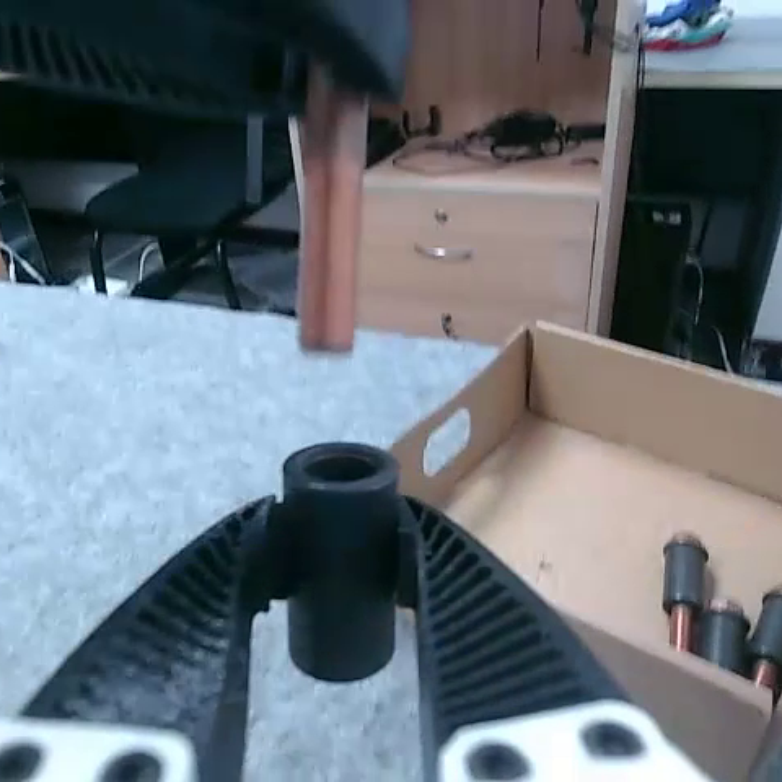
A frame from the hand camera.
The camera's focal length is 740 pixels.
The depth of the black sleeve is 5 inches.
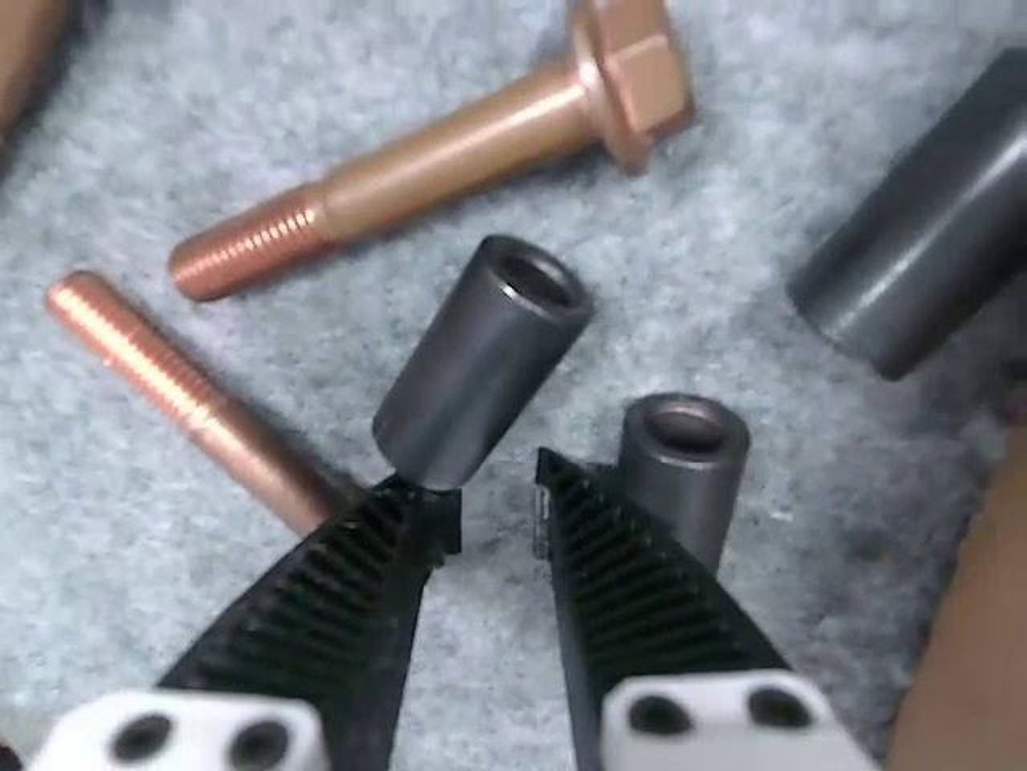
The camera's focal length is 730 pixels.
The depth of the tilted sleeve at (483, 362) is 4 inches.
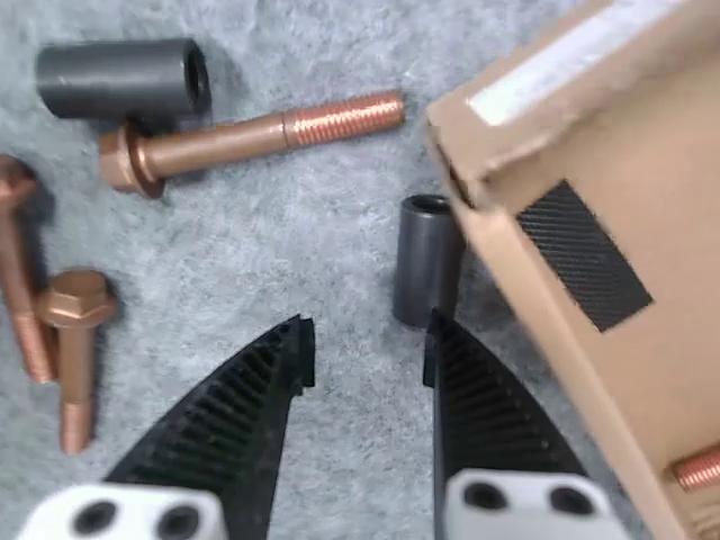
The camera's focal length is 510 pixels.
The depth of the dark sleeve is 5 inches.
